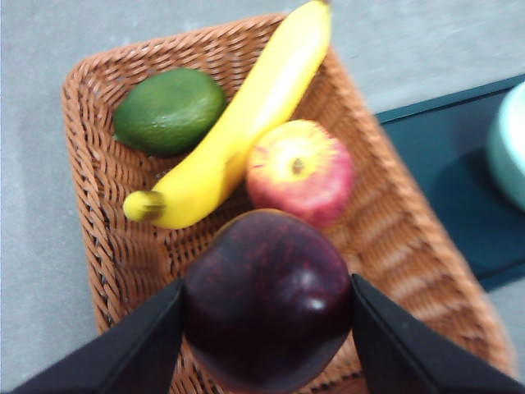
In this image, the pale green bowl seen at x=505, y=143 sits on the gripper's right.
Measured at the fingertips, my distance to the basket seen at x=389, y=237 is 5.4 in.
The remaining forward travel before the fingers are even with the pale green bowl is 6.1 in.
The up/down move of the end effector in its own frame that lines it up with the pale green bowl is 0.6 in up.
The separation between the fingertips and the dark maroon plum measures 1.1 in.
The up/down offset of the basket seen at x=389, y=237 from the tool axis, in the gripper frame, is 1.4 in down.
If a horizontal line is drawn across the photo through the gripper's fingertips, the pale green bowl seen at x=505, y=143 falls above it.
